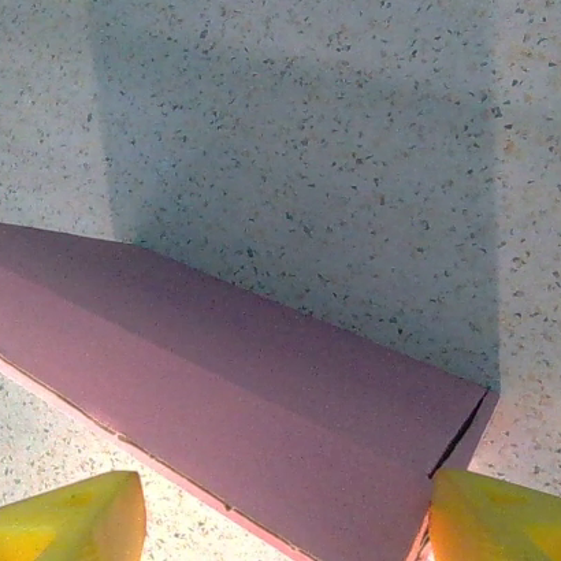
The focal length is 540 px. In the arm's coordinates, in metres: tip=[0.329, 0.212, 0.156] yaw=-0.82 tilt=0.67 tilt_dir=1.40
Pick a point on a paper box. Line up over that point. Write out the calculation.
Paper box: pixel (312, 433)
Going straight down, the gripper lands at: (305, 483)
Gap right in the image ≈ -0.007 m
Gap up in the image ≈ 0.006 m
Image right, in the arm's axes = (cos(yaw), sin(yaw)) = (cos(-0.82), sin(-0.82)) = (0.682, -0.731)
Image up, in the arm's axes = (-sin(yaw), cos(yaw)) = (0.731, 0.682)
Move = gap right · image right + gap up · image up = -0.007 · (0.682, -0.731) + 0.006 · (0.731, 0.682) = (0.000, 0.009) m
New position = tip + move = (0.329, 0.212) + (0.000, 0.009) = (0.329, 0.221) m
Length of the move = √(0.000² + 0.009²) = 0.009 m
Lined up already (within 0.02 m)? 0.009 < 0.02, so yes
